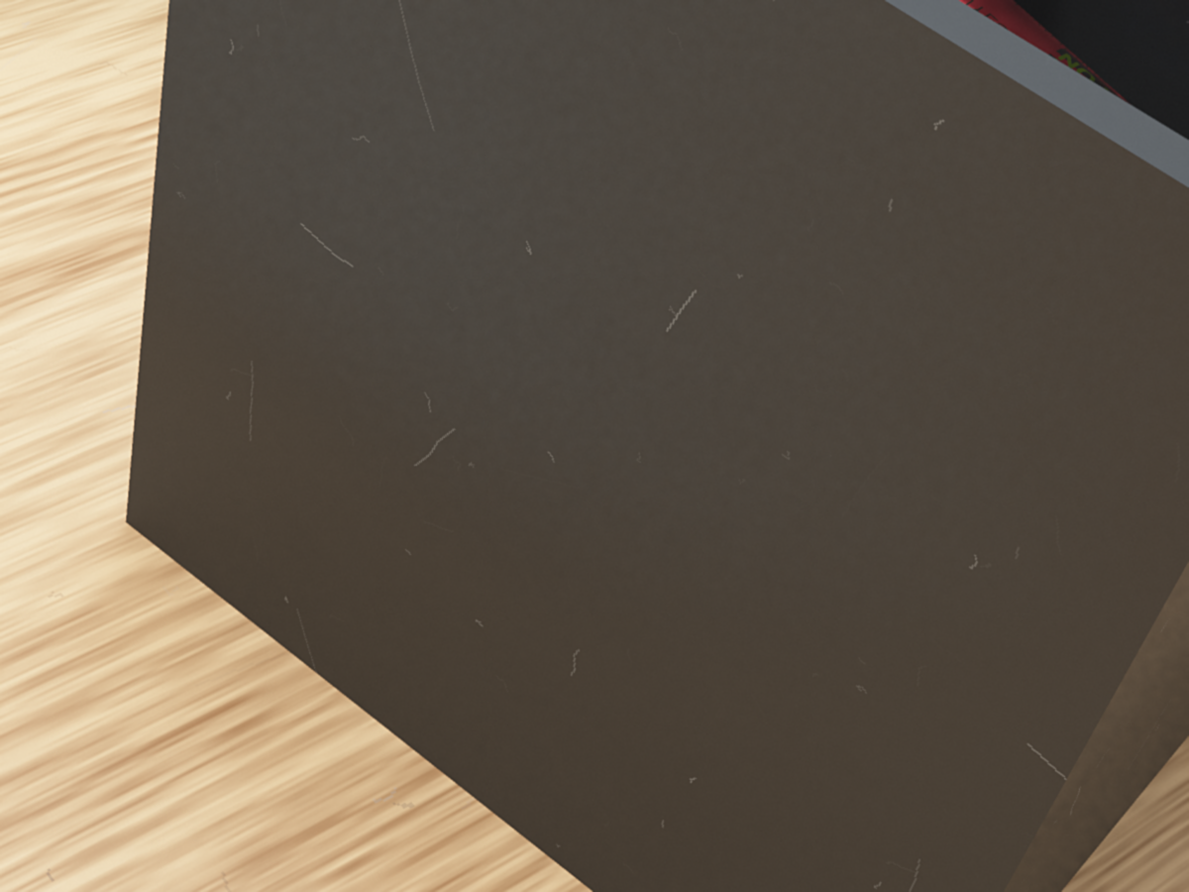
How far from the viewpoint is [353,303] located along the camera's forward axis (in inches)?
17.70

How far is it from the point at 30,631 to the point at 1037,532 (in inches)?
9.12

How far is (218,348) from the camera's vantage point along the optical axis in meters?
0.48

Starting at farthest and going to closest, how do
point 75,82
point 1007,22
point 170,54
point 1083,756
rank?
point 75,82, point 1007,22, point 170,54, point 1083,756

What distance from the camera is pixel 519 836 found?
504 millimetres

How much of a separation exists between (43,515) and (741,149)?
0.733 ft

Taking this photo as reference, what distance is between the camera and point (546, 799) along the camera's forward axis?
492 mm

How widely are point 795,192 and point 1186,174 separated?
0.06m

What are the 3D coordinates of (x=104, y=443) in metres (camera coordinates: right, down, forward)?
(-0.108, -0.001, 0.553)

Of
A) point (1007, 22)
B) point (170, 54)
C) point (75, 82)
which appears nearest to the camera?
point (170, 54)

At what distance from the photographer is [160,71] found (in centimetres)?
64.1

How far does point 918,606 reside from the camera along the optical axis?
397mm

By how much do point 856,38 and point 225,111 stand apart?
14.1cm

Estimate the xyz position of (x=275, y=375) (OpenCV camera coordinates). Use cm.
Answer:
(-6.0, -1.3, 47.6)

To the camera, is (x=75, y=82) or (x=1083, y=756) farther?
(x=75, y=82)

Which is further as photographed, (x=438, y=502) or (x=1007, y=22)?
(x=1007, y=22)

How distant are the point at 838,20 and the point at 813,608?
108 millimetres

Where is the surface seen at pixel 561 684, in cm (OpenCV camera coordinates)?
(-0.6, 4.4, 46.9)

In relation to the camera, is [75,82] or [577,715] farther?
[75,82]

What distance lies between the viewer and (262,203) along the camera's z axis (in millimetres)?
451

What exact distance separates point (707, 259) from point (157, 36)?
0.30 meters

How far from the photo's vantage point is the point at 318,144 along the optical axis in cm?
43.3

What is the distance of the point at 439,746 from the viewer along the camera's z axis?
0.51m
